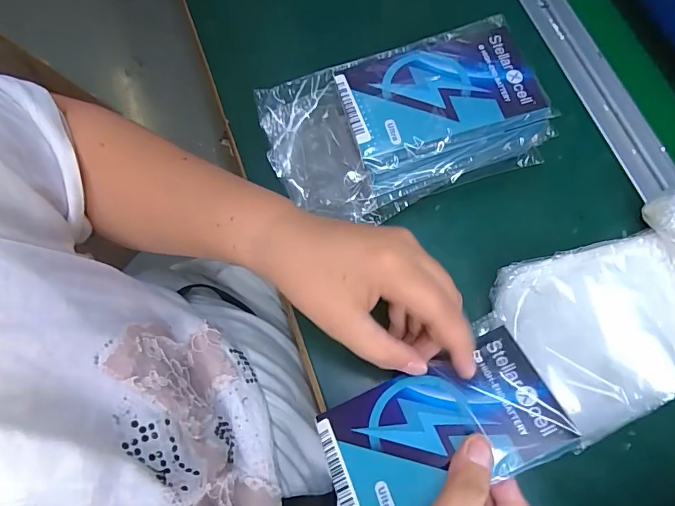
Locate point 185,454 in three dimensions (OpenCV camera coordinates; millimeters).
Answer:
(-80, 108, 231)

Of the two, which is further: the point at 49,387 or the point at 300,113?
the point at 300,113

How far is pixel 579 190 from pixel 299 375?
0.294 meters

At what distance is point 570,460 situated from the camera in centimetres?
27.2

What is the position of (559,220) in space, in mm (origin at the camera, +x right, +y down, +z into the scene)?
(180, -27, 338)

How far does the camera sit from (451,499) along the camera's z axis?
19.9 cm

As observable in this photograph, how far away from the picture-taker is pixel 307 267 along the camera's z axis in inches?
9.33

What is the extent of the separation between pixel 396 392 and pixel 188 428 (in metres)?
0.122

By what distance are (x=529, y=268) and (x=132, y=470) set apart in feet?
0.854

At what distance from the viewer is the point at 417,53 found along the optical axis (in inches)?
12.50

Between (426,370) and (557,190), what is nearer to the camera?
(426,370)

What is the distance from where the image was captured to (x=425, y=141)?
0.290 meters

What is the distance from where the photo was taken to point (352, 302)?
23.4cm

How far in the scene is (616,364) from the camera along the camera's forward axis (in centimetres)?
28.9

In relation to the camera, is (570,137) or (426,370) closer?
(426,370)

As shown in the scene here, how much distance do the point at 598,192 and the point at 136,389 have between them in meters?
0.358

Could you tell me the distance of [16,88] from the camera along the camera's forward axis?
276 millimetres

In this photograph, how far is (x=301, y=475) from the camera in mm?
343

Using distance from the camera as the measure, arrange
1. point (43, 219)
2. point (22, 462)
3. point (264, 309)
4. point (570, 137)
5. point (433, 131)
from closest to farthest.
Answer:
1. point (22, 462)
2. point (43, 219)
3. point (433, 131)
4. point (570, 137)
5. point (264, 309)

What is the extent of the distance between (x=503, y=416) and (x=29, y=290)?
0.238m

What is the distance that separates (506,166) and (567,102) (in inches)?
3.52

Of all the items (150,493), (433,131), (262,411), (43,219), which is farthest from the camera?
(262,411)

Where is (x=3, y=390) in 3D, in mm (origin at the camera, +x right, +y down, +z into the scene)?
(-130, 55, 178)
